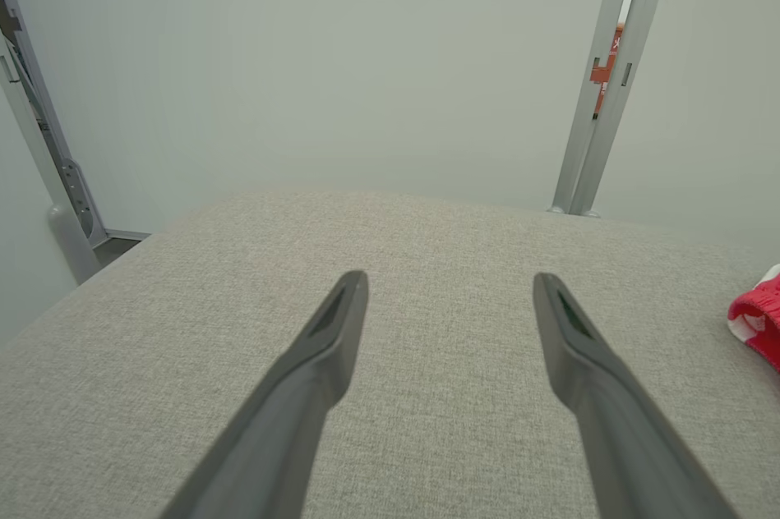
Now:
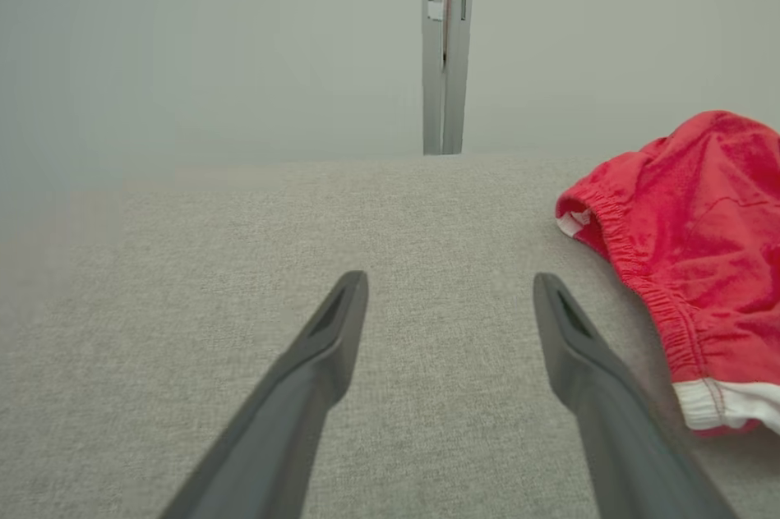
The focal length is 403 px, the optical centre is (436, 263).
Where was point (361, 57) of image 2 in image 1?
[514, 109]
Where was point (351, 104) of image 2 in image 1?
[494, 150]
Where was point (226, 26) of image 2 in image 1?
[401, 67]
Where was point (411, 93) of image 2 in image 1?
[554, 147]
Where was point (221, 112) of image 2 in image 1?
[377, 141]
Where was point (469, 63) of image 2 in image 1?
[619, 127]
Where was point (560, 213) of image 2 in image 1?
[733, 314]
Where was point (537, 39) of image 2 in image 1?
[696, 111]
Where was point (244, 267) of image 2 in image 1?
[417, 304]
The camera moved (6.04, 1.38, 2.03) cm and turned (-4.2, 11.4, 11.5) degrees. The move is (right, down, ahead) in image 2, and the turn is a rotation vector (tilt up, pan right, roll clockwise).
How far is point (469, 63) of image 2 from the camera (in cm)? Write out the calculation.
Same point in image 1: (619, 127)
Lens distortion: small
Without the rotation = (619, 127) rotated by (4.2, -11.4, -11.5) degrees = (502, 77)
Parallax in x = 502 − 469 = 33 px
Pixels from centre = 502 − 436 = 66 px
Depth = (focal length × move right − pixels from centre × move ahead) ÷ parallax = (403 × 6.04 − 66 × 2.03) ÷ 33 = (2434.12 − 133.98) ÷ 33 = 2300.14 ÷ 33 = 69.7 cm
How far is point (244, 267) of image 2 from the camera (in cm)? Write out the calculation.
Same point in image 1: (417, 304)
Lens distortion: small
Without the rotation = (417, 304) rotated by (4.2, -11.4, -11.5) degrees = (342, 286)
Parallax in x = 342 − 244 = 98 px
Pixels from centre = 342 − 436 = -94 px
Depth = (focal length × move right − pixels from centre × move ahead) ÷ parallax = (403 × 6.04 − (-94) × 2.03) ÷ 98 = (2434.12 − (-190.82)) ÷ 98 = 2624.94 ÷ 98 = 26.8 cm
